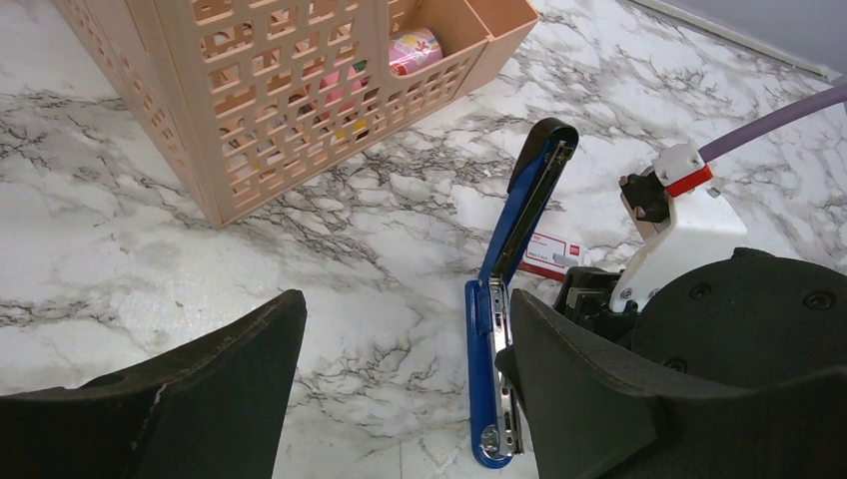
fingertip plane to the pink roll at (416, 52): 0.29 meters
